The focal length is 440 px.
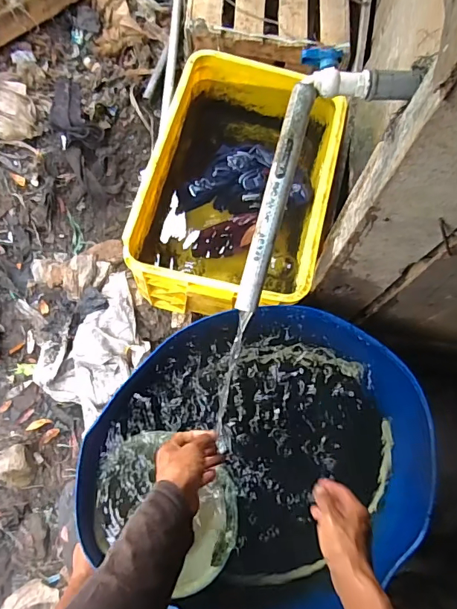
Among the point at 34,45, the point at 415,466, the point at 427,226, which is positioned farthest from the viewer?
the point at 34,45

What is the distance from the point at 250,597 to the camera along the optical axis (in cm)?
71.4

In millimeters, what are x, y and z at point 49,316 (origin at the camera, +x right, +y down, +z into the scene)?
(-470, 32, 1165)

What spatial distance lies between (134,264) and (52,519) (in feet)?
2.24

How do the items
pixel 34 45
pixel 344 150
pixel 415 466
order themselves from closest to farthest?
pixel 415 466 < pixel 344 150 < pixel 34 45

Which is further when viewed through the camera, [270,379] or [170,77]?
[170,77]

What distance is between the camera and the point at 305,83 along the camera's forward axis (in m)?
0.48

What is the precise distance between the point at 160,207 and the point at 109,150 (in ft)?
0.79

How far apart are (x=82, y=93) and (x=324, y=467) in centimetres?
110.9

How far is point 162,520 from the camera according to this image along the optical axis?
470 millimetres

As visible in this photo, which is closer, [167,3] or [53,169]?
[53,169]

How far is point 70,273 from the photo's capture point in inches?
44.66

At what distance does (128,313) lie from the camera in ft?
3.64

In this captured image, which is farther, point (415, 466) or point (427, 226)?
point (415, 466)

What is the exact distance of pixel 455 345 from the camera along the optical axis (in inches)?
41.97

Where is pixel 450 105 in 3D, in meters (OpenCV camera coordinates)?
(0.188, -0.168, 0.375)

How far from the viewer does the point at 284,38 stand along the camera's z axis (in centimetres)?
112.9

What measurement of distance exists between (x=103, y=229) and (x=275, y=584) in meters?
0.90

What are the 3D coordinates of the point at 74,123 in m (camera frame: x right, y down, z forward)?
(-0.404, -0.474, 1.161)

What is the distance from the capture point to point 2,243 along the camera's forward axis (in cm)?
113.4

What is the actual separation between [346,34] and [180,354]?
3.082 feet

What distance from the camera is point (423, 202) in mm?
515

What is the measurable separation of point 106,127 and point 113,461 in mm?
873
